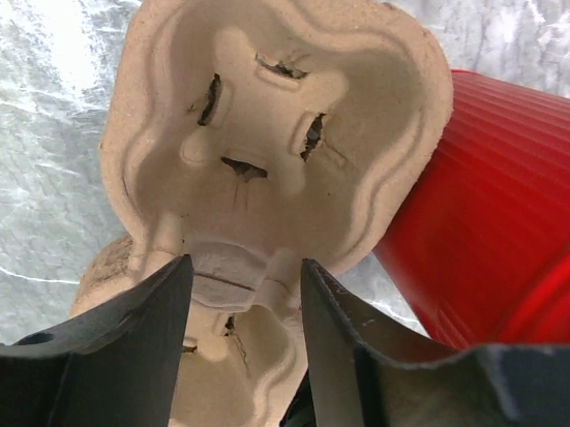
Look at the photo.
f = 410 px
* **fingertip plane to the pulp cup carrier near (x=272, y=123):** 2.2 inches.
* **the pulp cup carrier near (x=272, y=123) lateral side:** Right.
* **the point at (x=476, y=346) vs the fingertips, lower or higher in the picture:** Lower.
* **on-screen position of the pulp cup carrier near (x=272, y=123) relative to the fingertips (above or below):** Above.
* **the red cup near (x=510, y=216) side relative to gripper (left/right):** Right.
